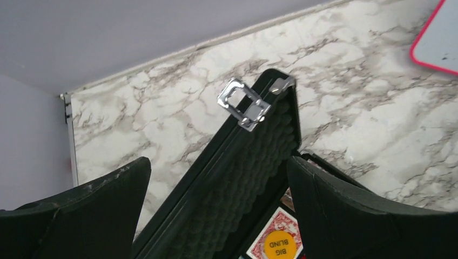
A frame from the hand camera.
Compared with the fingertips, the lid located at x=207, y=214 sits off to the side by 1.8 cm left.
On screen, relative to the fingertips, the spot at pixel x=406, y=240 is lower.
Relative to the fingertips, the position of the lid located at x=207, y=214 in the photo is lower.
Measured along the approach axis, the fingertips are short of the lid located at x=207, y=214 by 1.2 cm.
